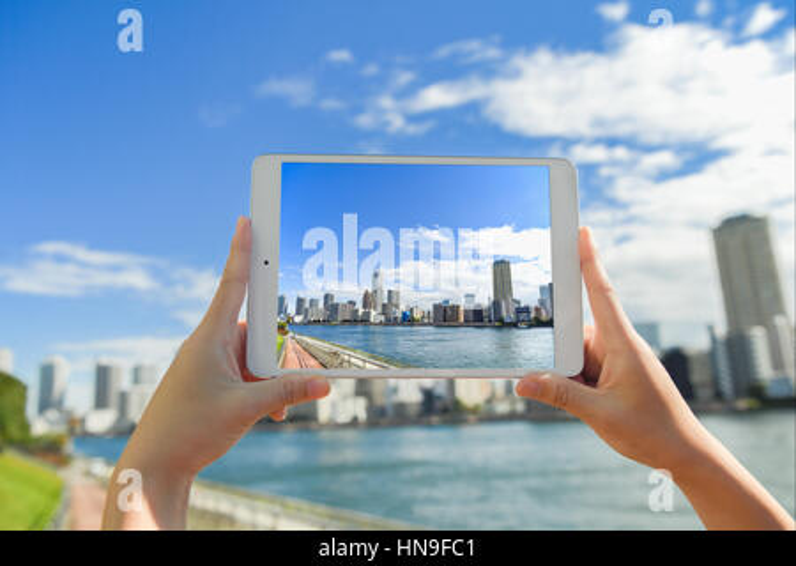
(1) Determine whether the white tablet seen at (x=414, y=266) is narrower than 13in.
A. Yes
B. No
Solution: A. Yes
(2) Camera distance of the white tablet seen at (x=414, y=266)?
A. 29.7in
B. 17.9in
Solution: B. 17.9in
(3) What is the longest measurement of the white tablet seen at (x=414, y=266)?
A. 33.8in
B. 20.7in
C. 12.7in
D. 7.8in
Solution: D. 7.8in
